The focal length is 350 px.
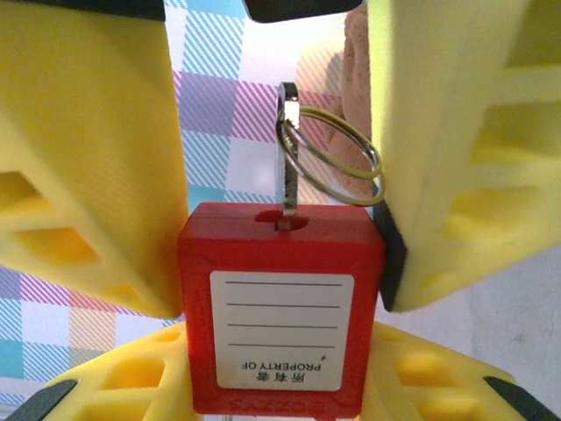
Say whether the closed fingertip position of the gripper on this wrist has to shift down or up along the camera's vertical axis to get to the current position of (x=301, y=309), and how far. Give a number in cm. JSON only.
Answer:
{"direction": "up", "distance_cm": 1.7}

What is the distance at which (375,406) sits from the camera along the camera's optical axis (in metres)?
0.069

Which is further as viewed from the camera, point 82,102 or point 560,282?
point 560,282

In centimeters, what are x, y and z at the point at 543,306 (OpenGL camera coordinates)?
(17.1, -6.1, -21.8)

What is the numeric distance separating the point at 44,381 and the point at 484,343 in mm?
788

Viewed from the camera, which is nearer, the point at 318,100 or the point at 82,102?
the point at 82,102

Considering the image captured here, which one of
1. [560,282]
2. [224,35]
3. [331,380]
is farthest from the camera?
[224,35]

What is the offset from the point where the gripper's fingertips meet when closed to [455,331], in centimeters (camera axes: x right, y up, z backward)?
(16.0, -7.1, -21.2)

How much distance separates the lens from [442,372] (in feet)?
0.228

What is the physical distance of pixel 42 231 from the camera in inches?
2.10

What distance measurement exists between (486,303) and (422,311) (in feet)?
0.343

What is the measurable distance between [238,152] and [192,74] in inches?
5.43

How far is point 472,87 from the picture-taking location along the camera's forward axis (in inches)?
1.32

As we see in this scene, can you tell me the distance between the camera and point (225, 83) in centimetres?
53.6

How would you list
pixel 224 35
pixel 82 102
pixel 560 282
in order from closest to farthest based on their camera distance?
pixel 82 102, pixel 560 282, pixel 224 35

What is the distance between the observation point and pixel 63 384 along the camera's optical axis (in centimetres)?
6.1

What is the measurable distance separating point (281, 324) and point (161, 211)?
0.032 m

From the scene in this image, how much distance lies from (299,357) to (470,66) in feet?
0.191

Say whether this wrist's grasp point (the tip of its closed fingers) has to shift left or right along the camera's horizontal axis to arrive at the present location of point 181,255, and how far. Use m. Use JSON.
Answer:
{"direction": "left", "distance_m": 0.018}

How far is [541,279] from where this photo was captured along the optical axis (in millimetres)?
223

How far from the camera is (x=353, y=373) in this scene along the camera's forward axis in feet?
0.231

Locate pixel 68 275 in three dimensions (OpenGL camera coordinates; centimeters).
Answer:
(-3.4, -1.1, -5.6)

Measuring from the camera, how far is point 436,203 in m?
0.045

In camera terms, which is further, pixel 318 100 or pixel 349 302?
pixel 318 100

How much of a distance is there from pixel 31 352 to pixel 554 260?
0.828m

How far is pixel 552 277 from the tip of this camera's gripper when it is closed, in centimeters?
21.3

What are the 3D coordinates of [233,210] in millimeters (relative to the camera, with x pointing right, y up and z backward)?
(-9, 0, -73)
